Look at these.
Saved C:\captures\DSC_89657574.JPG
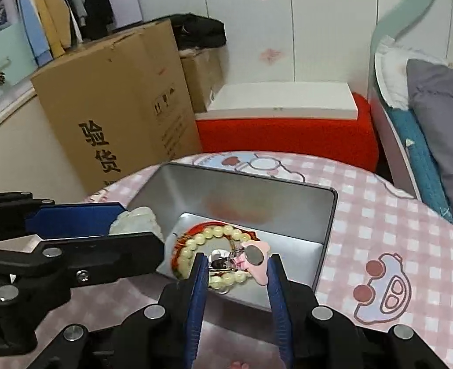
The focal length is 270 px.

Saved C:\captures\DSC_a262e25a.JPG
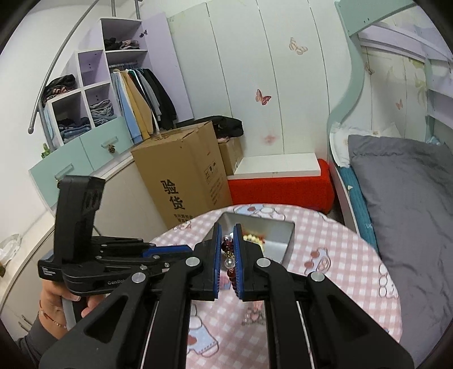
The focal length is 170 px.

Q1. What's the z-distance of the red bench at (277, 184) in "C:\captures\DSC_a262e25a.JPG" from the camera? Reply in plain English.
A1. I'd say 45.7 inches.

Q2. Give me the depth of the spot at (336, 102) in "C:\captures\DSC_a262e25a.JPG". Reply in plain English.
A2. It's roughly 39.9 inches from the lens.

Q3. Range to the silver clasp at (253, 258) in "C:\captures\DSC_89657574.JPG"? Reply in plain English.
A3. I'd say 8.3 inches.

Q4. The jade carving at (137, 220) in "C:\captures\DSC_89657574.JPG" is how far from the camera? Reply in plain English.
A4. It's about 5.3 inches away.

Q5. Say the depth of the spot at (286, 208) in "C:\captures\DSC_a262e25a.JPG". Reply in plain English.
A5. Its depth is about 15.6 inches.

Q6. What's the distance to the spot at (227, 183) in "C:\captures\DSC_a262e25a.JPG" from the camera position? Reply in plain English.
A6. The depth is 48.6 inches.

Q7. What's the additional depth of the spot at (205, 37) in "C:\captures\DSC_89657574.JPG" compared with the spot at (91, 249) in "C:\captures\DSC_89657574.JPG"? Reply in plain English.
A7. Approximately 35.5 inches.

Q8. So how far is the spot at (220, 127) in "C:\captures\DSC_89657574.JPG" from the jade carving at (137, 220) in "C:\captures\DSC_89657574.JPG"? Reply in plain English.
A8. 39.8 inches or so.

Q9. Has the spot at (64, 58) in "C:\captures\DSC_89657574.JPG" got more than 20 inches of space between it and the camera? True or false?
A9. True

